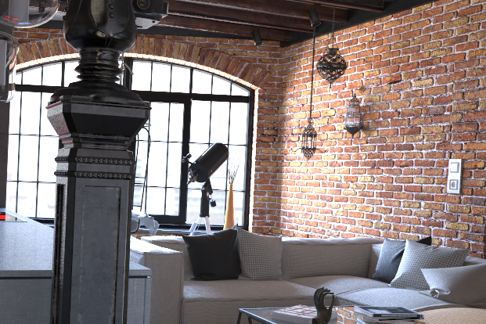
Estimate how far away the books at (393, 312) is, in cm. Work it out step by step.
Edge pixels: (354, 311), (421, 313)
Real span: about 32.9 cm
Span in pixels = sqrt((421 - 354)^2 + (313 - 311)^2) = 67 px
Focal length: about 690 px
Depth = focal length * real span / span in pixels = 690 * 32.9 / 67 = 338.8 cm
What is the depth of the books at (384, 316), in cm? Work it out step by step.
Edge pixels: (355, 314), (423, 315)
Real span: about 32.9 cm
Span in pixels = sqrt((423 - 355)^2 + (315 - 314)^2) = 68 px
Depth = focal length * real span / span in pixels = 690 * 32.9 / 68 = 333.8 cm
